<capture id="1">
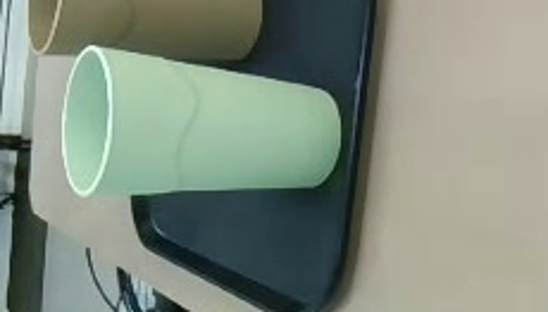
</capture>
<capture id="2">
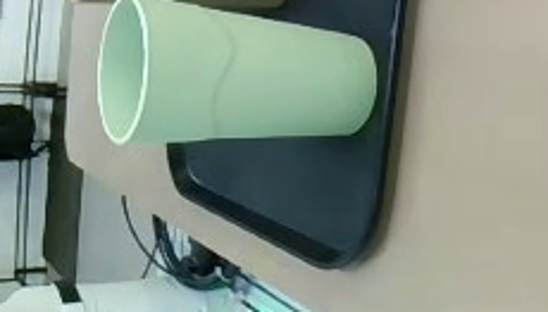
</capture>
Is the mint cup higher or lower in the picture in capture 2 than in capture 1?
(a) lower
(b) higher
(b)

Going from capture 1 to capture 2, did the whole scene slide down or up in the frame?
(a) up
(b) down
(a)

